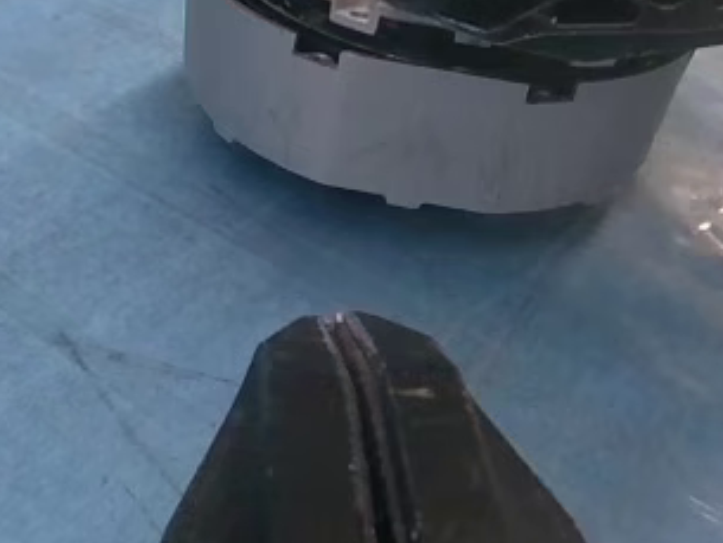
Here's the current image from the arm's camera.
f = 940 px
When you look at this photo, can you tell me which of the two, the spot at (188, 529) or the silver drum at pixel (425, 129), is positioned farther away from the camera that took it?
silver drum at pixel (425, 129)
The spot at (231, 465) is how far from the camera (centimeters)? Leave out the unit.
7.1
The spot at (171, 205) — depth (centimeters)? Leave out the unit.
16.9
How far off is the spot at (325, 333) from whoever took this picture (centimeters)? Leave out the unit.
9.1
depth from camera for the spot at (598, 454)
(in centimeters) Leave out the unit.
13.9
